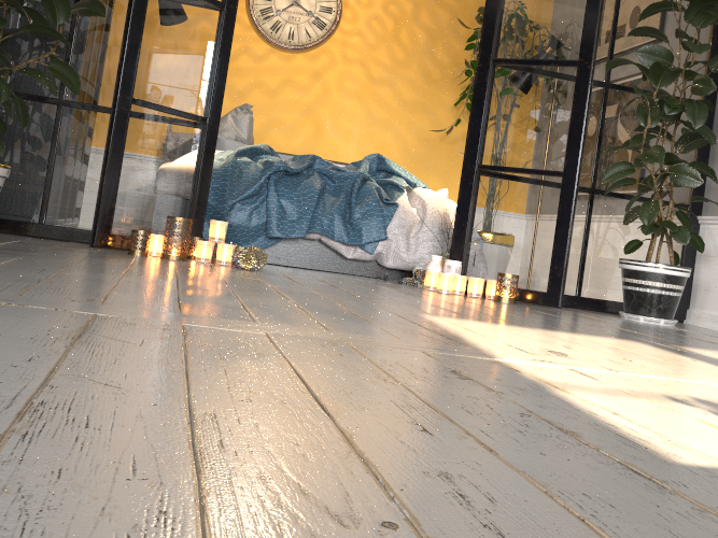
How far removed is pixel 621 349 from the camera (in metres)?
2.72

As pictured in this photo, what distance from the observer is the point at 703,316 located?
499cm

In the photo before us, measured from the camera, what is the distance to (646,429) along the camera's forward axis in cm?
132

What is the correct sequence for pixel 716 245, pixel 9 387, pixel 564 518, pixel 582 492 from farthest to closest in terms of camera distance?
1. pixel 716 245
2. pixel 9 387
3. pixel 582 492
4. pixel 564 518

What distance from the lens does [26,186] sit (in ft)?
14.7

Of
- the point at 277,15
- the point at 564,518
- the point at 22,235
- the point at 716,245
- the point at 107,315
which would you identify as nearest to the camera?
the point at 564,518

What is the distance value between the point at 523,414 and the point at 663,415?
0.30 metres

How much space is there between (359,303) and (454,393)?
1.65 m

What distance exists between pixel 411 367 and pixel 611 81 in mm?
3771

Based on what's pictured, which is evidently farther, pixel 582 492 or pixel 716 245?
pixel 716 245

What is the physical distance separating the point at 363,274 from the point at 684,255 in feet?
5.82

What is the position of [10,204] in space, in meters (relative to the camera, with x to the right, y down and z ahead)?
(-1.59, -0.30, 4.47)

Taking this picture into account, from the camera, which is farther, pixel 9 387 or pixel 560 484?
pixel 9 387

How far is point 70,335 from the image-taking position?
1.49 metres

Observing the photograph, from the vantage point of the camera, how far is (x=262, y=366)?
143cm

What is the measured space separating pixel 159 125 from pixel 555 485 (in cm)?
367

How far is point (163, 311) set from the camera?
6.59 ft

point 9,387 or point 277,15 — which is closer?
point 9,387

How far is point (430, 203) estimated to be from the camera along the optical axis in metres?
5.37

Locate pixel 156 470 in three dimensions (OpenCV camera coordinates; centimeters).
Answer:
(-16, 16, 79)

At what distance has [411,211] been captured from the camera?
5306mm

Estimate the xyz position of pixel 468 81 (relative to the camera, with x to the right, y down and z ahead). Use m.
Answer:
(0.89, -1.52, 7.60)

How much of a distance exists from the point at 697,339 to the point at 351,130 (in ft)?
13.7
